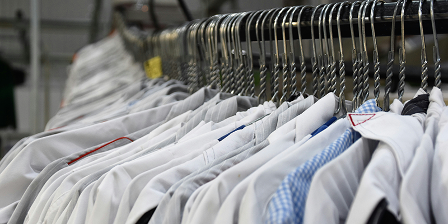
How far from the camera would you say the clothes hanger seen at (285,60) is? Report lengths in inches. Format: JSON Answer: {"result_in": 25.1}
